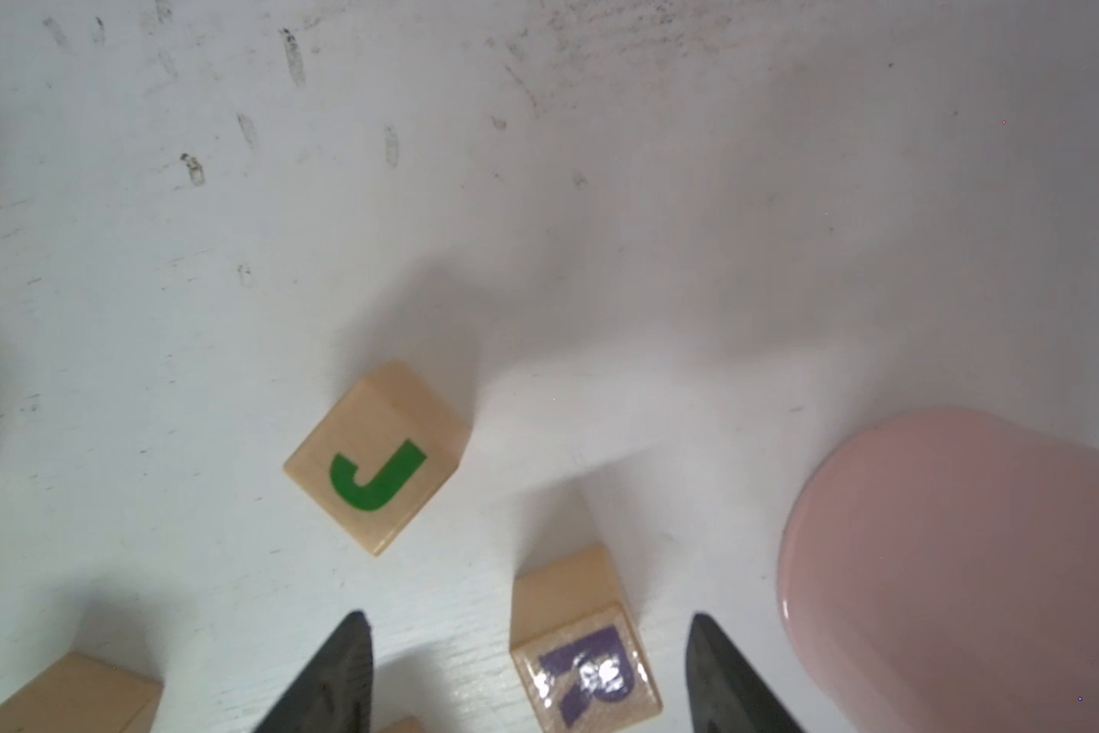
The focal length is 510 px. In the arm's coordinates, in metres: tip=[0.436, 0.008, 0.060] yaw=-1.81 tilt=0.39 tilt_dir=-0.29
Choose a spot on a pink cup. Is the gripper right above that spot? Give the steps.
Pink cup: at (1009, 610)
Spot straight below the gripper: (528, 525)
Offset right in the image ≈ 0.083 m
Offset up in the image ≈ 0.009 m (measured parallel to the ground, though from here the point appears below the landing spot)
Image right, in the arm's axes = (cos(yaw), sin(yaw)) = (cos(-1.81), sin(-1.81)) = (-0.237, -0.972)
Image up, in the arm's axes = (-sin(yaw), cos(yaw)) = (0.972, -0.237)
Move = offset right × image right + offset up × image up = 0.083 × (-0.237, -0.972) + 0.009 × (0.972, -0.237) = (-0.011, -0.083) m
Target = tip + move = (0.436, 0.008) + (-0.011, -0.083) = (0.425, -0.075) m
Distance to move = √((-0.011)² + (-0.083)²) = 0.084 m
Lined up (within 0.02 m)? 0.084 ≥ 0.02, so no
